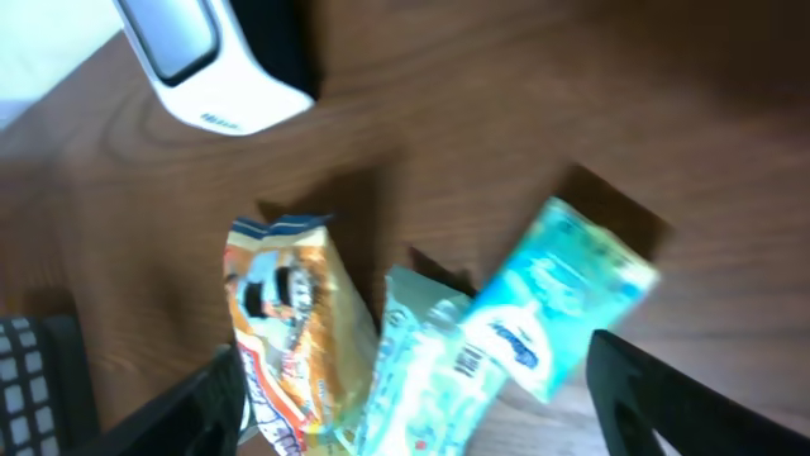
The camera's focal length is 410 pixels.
Operator: how far is the hand from the teal packet at (572, 280) at the finger tips
Answer in a sentence.
Robot: I'd put it at 10.4 cm.
Operator: Is it a move to the right to line the TCP up with the snack bag at (299, 314)?
Robot: no
